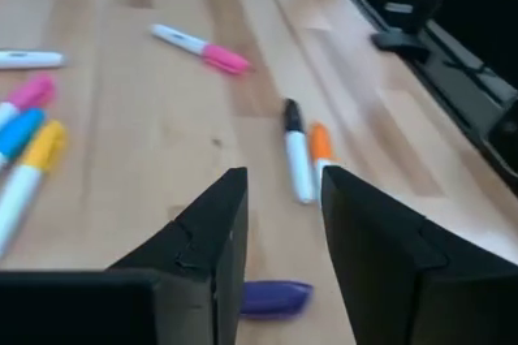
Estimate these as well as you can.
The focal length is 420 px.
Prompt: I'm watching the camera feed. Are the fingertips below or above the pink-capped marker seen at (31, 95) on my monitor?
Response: In the shot, the fingertips are below the pink-capped marker seen at (31, 95).

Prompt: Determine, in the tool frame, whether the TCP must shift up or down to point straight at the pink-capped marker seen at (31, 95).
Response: It's down.

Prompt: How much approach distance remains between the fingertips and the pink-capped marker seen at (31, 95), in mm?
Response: Close to 147 millimeters.

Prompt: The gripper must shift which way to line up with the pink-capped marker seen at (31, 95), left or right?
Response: Left!

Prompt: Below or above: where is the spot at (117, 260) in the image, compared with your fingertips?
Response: In the image, the spot at (117, 260) is below the fingertips.

